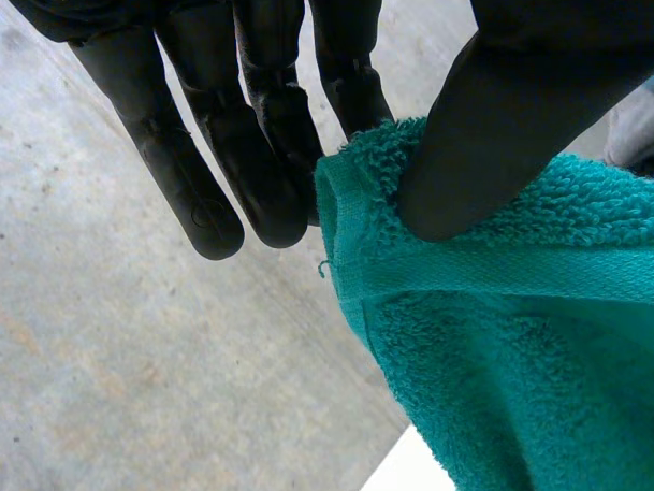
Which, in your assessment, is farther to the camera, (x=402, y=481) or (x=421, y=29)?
(x=421, y=29)

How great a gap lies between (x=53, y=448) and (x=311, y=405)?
41.1cm

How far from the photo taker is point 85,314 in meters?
0.697

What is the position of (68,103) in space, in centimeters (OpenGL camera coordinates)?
(-48.1, 26.4, -78.4)

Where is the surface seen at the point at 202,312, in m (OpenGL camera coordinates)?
(-0.223, -0.119, -0.752)

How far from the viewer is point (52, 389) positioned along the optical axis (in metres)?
0.656

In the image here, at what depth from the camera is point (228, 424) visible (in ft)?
2.340

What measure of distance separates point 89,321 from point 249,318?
264 mm

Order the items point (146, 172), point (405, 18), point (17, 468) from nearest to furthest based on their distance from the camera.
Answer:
point (17, 468) < point (146, 172) < point (405, 18)

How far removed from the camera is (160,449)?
0.675m

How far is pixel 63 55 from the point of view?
80.8 cm

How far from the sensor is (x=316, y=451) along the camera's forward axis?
74.2cm

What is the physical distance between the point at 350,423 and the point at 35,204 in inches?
26.62

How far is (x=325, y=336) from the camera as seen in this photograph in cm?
80.4

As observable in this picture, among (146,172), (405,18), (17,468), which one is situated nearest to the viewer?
(17,468)

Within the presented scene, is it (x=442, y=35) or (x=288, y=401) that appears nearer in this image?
(x=288, y=401)

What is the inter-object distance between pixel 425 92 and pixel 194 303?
0.721 metres

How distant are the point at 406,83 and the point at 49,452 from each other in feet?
3.308

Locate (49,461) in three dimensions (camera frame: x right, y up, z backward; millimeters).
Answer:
(-420, -328, -631)

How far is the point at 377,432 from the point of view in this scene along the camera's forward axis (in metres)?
0.781

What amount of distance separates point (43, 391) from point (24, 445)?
7.8cm

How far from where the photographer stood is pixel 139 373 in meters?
0.697

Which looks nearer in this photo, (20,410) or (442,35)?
(20,410)
